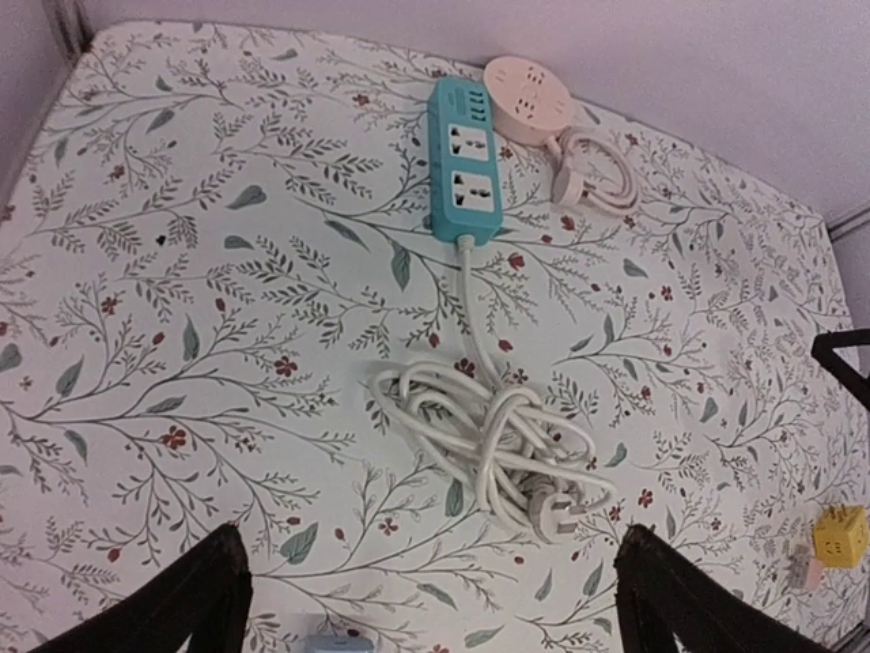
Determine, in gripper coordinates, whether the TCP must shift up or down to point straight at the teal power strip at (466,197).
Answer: up
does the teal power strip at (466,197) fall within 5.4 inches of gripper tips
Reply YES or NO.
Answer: NO
